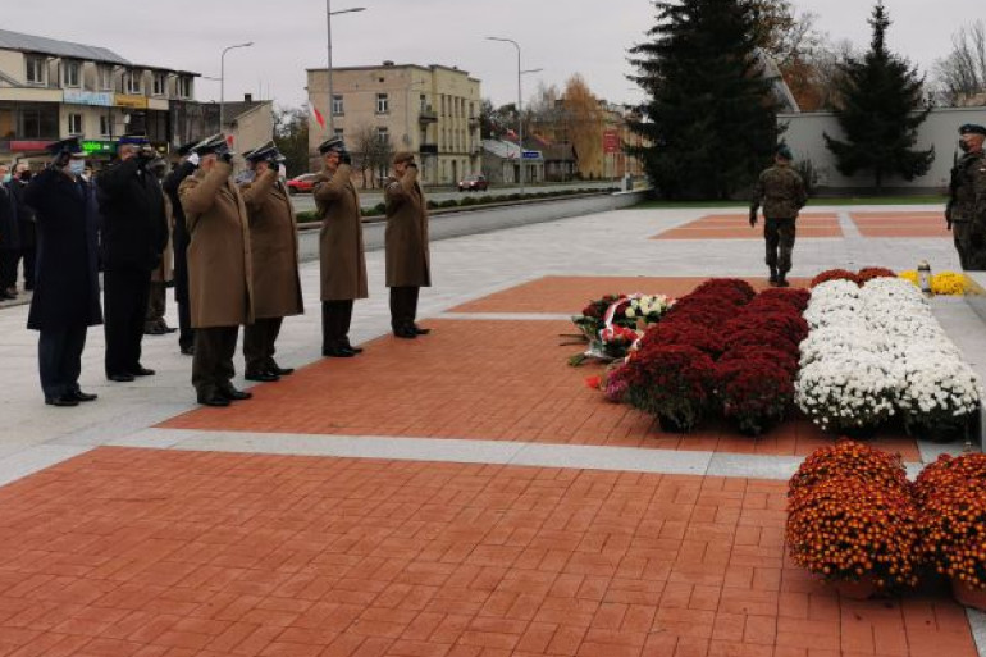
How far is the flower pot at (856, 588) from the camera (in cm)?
394.7
